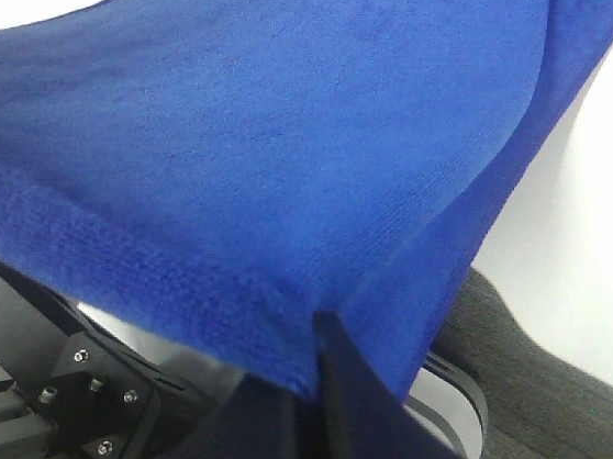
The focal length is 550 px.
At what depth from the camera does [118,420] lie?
0.392 meters

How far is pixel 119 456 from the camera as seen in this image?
1.286 feet

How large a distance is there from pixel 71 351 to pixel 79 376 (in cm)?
2.8

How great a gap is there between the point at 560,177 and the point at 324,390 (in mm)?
281

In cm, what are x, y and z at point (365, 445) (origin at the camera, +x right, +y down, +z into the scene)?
(0.8, 2.8, 7.2)

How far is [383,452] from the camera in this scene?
0.070m

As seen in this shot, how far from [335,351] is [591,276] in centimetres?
26.5

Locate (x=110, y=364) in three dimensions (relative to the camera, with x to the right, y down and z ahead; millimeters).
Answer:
(-141, 96, 399)

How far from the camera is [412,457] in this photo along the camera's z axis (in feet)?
0.226

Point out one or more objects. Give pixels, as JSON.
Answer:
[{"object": "towel", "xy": [280, 133]}]

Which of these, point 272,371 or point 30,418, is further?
point 30,418

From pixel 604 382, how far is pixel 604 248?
0.241 feet

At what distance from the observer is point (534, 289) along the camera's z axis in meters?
0.324

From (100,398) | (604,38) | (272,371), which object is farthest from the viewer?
(100,398)

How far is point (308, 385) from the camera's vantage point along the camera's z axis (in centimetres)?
9.1

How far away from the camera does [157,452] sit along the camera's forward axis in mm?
402

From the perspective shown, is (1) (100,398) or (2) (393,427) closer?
(2) (393,427)

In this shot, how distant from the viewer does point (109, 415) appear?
1.274ft
